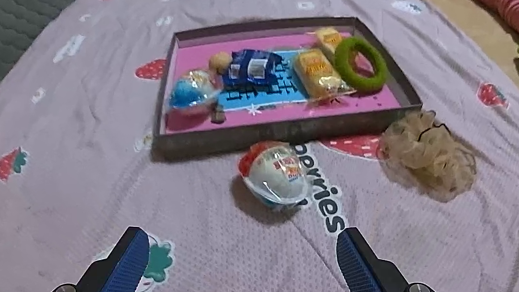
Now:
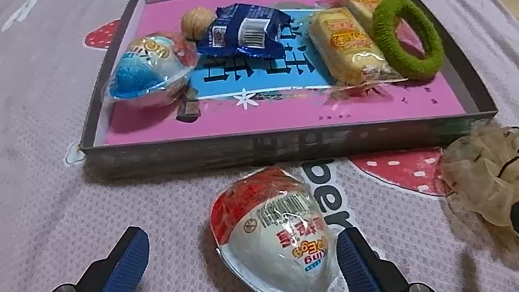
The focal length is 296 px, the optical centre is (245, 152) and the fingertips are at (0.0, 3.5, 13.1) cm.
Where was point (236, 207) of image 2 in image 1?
[252, 155]
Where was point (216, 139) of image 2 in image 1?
[239, 127]
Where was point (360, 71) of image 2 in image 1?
[325, 88]
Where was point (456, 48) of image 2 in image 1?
[397, 68]
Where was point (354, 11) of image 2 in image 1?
[324, 49]
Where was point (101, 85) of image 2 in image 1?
[160, 100]
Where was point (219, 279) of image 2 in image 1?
[242, 204]
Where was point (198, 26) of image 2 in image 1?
[221, 65]
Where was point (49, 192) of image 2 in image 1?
[125, 167]
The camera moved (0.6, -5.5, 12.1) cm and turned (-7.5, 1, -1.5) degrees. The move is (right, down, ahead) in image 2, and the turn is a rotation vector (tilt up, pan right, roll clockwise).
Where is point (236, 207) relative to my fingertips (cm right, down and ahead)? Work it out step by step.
Same point in image 1: (252, 155)
Lens distortion: small
With the camera's turn undone = (252, 155) rotated by (7.5, -1, 1.5) degrees = (247, 116)
Disparity in y = 116 - 207 = -91 px
Pixels from centre = 116 - 152 = -36 px
Depth = (focal length * move down - pixels from centre * move ahead) / disparity = (296 * (-5.5) - (-36) * 12.1) / (-91) = (-1628 - (-435.6)) / (-91) = -1192.4 / (-91) = 13.1 cm
Right of the camera = (x - centre x) * depth / focal length = (236 - 245) * 13.1 / 296 = -0.4 cm
Down from the camera = (y - centre y) * depth / focal length = (207 - 152) * 13.1 / 296 = 2.4 cm
Offset = (right, down, depth) - fingertips = (-0.4, 2.4, 13.1) - (0.0, 3.5, 13.1) = (-0.4, -1.1, 0.0) cm
If I closed now, would that point be between the fingertips? yes
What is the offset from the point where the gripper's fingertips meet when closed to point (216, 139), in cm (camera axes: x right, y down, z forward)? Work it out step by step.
Same point in image 1: (239, 127)
Lens distortion: small
With the camera's turn undone = (239, 127) rotated by (7.5, -1, 1.5) degrees = (235, 87)
Disparity in y = 87 - 139 = -52 px
Pixels from centre = 87 - 152 = -65 px
Depth = (focal length * move down - pixels from centre * move ahead) / disparity = (296 * (-5.5) - (-65) * 12.1) / (-52) = (-1628 - (-786.5)) / (-52) = -841.5 / (-52) = 16.2 cm
Right of the camera = (x - centre x) * depth / focal length = (216 - 245) * 16.2 / 296 = -1.6 cm
Down from the camera = (y - centre y) * depth / focal length = (139 - 152) * 16.2 / 296 = -0.7 cm
Offset = (right, down, depth) - fingertips = (-1.6, -0.7, 16.2) - (0.0, 3.5, 13.1) = (-1.6, -4.2, 3.1) cm
If I closed now, would that point be between the fingertips? no
